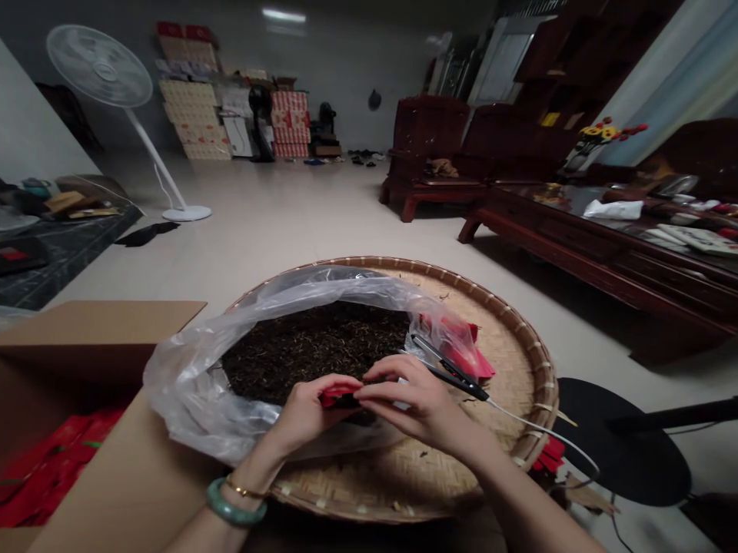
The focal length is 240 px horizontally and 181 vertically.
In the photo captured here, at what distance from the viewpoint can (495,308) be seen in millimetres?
617

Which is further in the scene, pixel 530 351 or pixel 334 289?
pixel 530 351

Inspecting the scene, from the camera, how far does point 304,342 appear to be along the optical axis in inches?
18.10

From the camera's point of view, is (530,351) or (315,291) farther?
(530,351)

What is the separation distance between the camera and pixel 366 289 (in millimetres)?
476

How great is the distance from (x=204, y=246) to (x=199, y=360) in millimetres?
1572

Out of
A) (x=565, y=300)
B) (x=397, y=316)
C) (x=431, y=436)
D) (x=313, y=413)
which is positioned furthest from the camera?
(x=565, y=300)

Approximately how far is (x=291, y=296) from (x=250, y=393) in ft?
0.660

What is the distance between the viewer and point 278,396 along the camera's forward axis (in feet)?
1.224

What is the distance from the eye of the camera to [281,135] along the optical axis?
3950 millimetres

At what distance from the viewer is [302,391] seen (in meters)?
0.295

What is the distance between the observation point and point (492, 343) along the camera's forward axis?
22.57 inches

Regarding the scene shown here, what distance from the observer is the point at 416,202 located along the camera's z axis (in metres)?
1.957

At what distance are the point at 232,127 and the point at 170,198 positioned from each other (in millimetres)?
2777

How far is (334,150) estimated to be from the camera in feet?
14.324

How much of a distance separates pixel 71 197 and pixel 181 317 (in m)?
1.729

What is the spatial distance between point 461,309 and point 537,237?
3.242 feet

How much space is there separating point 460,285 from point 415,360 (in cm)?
46.6

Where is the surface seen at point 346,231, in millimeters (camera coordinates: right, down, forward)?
(-180, -475, 1882)

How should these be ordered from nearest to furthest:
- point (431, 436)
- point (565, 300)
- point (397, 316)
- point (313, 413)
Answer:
point (431, 436) → point (313, 413) → point (397, 316) → point (565, 300)

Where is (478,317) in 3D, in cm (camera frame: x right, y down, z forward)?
(28.2, 13.9, 64.0)

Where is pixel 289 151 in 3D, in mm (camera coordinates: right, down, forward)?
(-1430, -2976, 4209)

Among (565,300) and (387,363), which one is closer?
(387,363)
